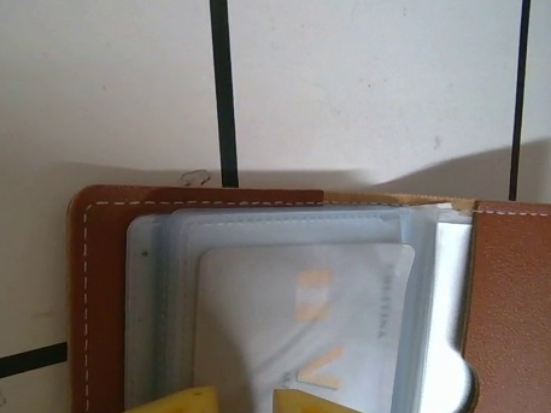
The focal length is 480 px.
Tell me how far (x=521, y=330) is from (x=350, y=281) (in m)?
0.052

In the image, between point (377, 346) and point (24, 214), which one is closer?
point (24, 214)

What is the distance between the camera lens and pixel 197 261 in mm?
87

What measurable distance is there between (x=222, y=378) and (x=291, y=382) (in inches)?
0.66

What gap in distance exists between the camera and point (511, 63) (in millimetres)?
148

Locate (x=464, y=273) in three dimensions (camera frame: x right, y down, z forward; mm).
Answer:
(47, 17, 121)

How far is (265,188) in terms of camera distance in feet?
0.354

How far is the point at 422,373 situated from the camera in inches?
4.74

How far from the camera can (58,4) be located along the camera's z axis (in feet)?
0.265

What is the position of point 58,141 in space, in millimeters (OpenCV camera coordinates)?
(-39, -12, 83)

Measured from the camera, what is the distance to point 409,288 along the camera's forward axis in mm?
114

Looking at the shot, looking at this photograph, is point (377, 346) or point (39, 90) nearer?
point (39, 90)

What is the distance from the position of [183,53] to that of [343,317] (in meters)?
0.065

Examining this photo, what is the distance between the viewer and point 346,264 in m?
0.104

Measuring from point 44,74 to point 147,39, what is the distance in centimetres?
2.0

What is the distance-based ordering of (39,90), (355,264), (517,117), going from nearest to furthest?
(39,90), (355,264), (517,117)

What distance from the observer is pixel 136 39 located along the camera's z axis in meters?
0.089

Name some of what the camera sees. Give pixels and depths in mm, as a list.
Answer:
- pale plastic credit card [304, 331]: 101 mm
